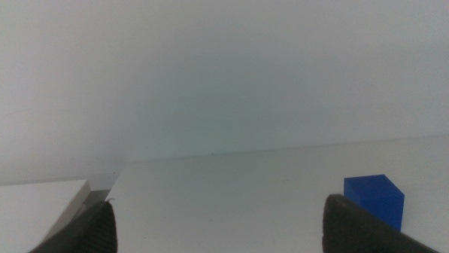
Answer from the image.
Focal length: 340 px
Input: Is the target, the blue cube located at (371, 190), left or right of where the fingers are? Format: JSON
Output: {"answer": "right"}
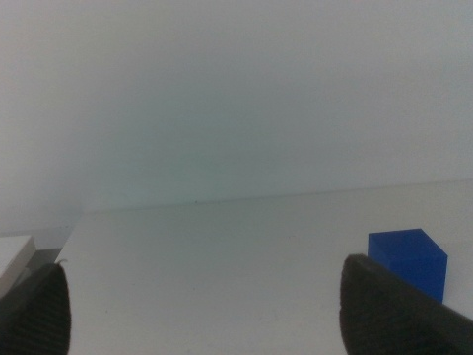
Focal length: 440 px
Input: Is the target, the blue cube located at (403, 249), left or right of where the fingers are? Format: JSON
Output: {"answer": "right"}
